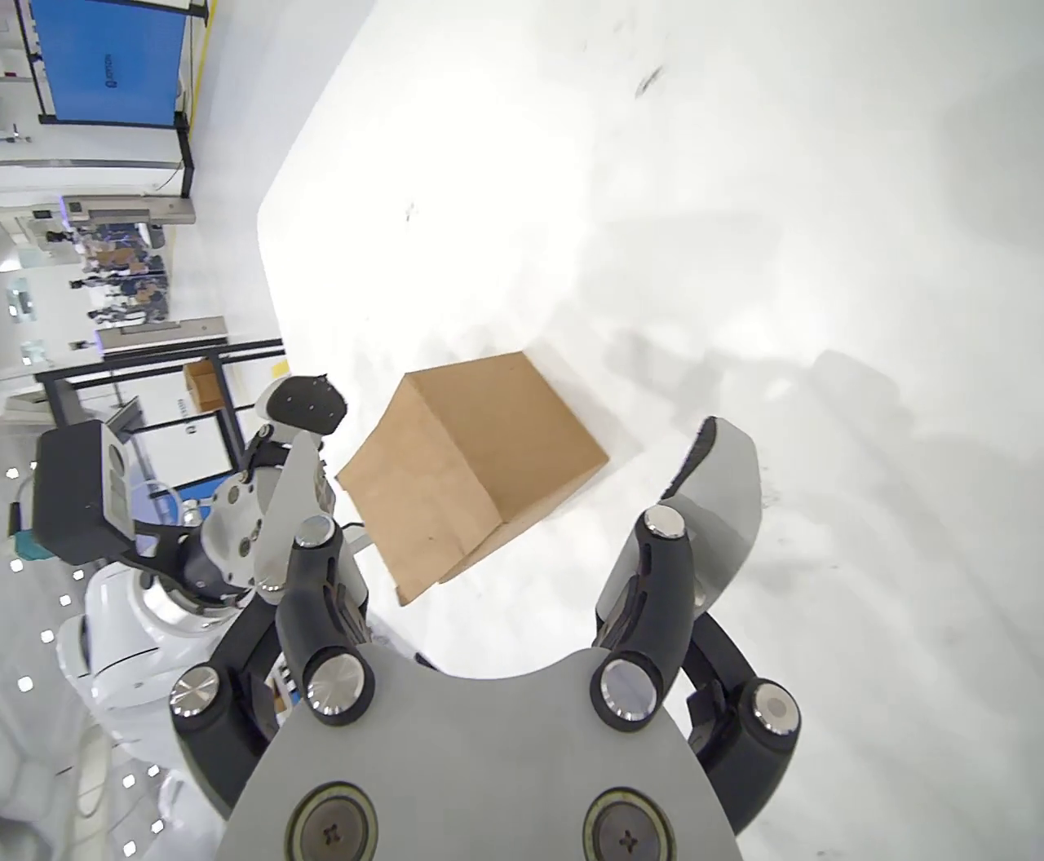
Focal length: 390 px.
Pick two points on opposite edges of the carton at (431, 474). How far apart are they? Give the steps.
Physical size ≈ 12.5 cm
Edges: (363, 519), (558, 392)
Size in pixels = sqrt((558 - 363)^2 + (519 - 392)^2) = 233 px
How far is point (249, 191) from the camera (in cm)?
244.0
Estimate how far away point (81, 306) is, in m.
3.654
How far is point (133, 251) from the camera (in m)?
3.763
